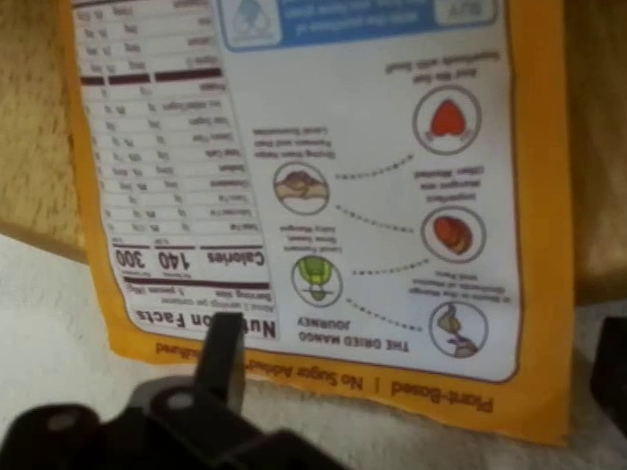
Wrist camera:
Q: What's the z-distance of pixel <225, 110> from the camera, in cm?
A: 16.2 cm from the camera.
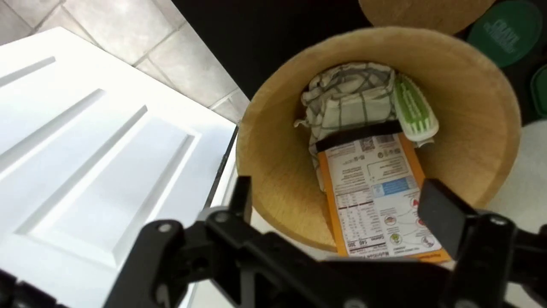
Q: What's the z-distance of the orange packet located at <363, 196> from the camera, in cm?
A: 42.3 cm from the camera.
